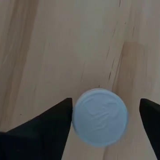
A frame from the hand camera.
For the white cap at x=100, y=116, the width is 4 cm.
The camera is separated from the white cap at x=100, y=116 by 10 cm.
